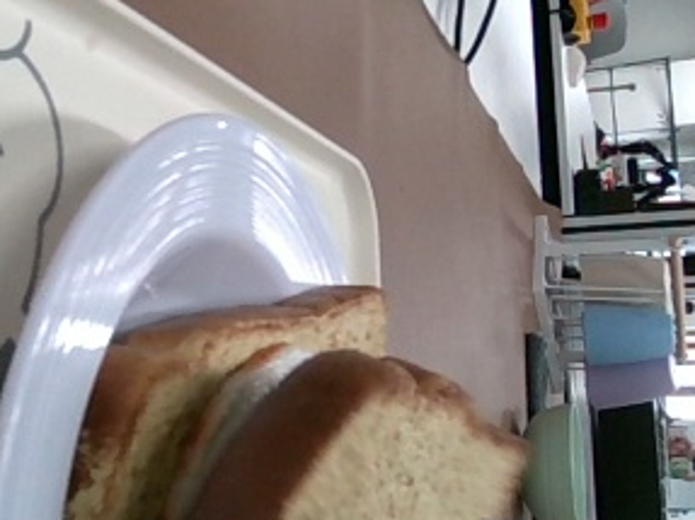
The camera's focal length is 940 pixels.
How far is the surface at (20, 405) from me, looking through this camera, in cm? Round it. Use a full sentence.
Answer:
In camera coordinates, the surface at (20, 405) has a depth of 16 cm.
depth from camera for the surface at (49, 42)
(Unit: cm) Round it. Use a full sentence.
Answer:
The camera sees the surface at (49, 42) at a depth of 23 cm.
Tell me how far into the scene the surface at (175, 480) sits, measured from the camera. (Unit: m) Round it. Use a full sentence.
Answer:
The range from the camera to the surface at (175, 480) is 0.19 m.
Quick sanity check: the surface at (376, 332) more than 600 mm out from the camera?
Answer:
no
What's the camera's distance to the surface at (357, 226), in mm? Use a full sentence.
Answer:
The surface at (357, 226) appears at a camera distance of 455 mm.
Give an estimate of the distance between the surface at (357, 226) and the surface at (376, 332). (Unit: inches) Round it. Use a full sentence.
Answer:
The estimated distance from the surface at (376, 332) to the surface at (357, 226) is 6 in.
